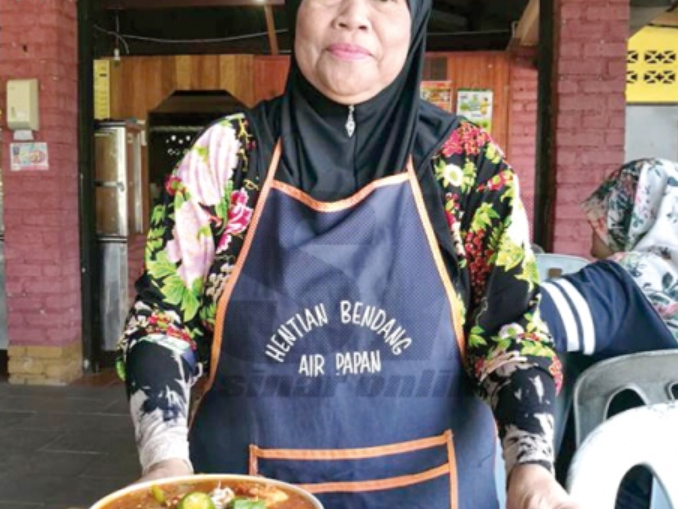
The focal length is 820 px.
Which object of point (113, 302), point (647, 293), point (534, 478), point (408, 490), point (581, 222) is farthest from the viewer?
point (113, 302)

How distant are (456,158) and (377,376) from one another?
389 millimetres

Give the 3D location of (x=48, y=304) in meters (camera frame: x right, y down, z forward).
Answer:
(-1.80, 0.31, 5.17)

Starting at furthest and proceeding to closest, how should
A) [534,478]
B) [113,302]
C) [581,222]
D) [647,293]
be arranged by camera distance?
1. [113,302]
2. [581,222]
3. [647,293]
4. [534,478]

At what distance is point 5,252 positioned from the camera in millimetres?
5271

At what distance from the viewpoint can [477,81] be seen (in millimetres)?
7729

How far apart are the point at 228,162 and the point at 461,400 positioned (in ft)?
1.80

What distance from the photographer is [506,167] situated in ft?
4.54

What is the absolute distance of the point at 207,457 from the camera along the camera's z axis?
4.48 feet

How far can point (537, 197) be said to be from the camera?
5.04 m

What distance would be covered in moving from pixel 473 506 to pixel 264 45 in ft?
24.3

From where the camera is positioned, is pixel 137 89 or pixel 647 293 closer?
pixel 647 293

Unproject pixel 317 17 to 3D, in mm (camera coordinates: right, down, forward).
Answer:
(-33, -370, 1308)

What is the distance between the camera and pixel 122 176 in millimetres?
5671

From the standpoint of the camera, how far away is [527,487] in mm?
1085

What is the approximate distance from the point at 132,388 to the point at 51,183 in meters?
4.21

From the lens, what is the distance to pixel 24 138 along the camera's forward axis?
5131 millimetres

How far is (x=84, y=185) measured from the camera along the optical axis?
5.39 m

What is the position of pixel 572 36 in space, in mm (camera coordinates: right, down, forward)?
(1295, -1206, 4571)

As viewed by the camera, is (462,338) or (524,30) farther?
(524,30)

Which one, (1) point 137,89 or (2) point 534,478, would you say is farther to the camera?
(1) point 137,89

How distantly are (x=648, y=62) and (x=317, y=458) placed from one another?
1001 cm

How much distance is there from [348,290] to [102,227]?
15.6 feet
